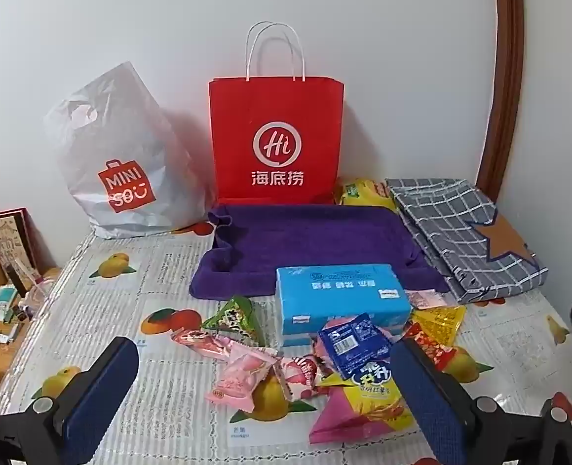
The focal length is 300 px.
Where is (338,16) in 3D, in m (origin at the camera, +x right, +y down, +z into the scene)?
(0.114, -0.442, 0.498)

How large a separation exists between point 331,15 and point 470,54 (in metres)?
0.36

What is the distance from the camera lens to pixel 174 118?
0.57 metres

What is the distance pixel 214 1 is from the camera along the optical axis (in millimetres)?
455

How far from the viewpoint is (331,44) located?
532mm

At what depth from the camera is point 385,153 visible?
26.40 inches

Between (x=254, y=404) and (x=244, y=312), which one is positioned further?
(x=244, y=312)

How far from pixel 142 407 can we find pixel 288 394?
0.509 feet

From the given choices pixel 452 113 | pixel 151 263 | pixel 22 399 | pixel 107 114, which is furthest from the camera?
pixel 452 113

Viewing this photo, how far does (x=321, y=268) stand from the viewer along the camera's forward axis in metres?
0.38

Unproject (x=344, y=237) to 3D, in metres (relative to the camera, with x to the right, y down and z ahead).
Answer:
(0.107, 0.008, 0.549)

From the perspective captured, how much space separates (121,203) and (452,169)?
778mm

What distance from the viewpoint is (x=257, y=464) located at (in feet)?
0.71

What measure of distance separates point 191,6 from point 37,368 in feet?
2.18

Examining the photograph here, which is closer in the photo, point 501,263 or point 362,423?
point 362,423

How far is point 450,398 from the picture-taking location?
0.222ft

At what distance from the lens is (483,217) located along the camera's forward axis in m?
0.57

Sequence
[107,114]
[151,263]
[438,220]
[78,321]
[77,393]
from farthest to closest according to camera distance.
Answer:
[438,220] > [151,263] > [107,114] > [78,321] > [77,393]

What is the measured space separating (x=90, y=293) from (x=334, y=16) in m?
0.68

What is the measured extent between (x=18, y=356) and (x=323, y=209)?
0.58 meters

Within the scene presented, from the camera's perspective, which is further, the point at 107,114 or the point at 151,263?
the point at 151,263

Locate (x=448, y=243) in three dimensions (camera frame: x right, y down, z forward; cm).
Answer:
(27.9, 1.5, 46.8)

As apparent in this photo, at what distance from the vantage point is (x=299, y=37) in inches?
20.39
